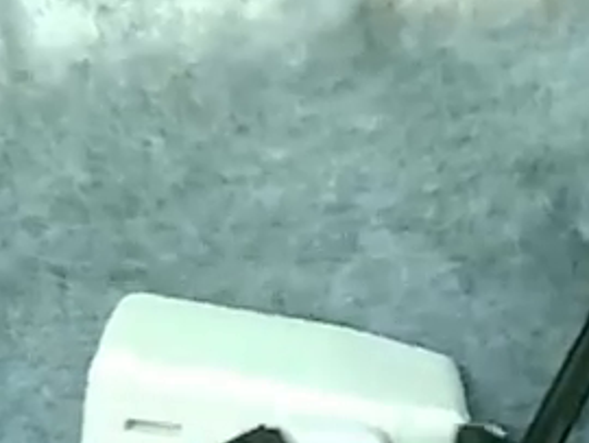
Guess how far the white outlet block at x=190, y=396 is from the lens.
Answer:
roughly 12.6 cm
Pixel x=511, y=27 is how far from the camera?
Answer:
roughly 12.0 cm
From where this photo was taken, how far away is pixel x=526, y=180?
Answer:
roughly 12.7 cm
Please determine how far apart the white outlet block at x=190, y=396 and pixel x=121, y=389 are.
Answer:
roughly 0.9 cm
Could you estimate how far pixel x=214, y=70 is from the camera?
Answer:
roughly 12.6 cm
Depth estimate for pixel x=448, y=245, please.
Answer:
roughly 13.1 cm
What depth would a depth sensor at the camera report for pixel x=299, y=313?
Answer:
roughly 13.7 cm
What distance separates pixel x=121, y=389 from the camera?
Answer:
roughly 12.6 cm
